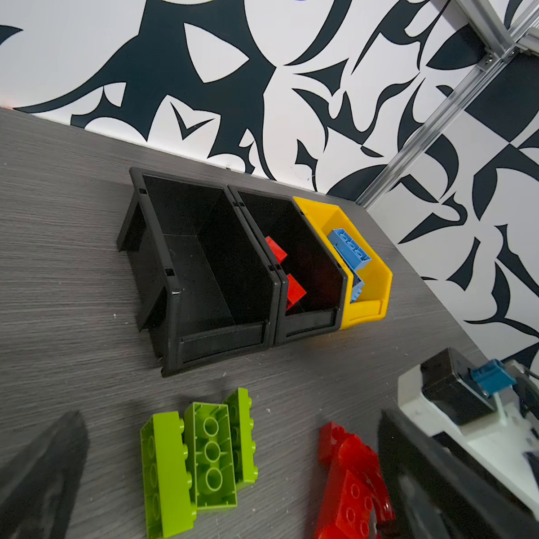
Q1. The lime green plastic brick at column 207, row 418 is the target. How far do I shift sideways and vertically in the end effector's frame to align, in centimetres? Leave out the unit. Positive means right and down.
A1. [-1.5, 12.3]

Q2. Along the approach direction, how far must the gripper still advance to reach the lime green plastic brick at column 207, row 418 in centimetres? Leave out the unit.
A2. 9.6

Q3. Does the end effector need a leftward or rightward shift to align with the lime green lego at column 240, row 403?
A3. right

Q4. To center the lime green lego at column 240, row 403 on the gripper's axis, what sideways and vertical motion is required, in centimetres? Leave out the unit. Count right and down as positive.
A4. [1.2, 12.3]

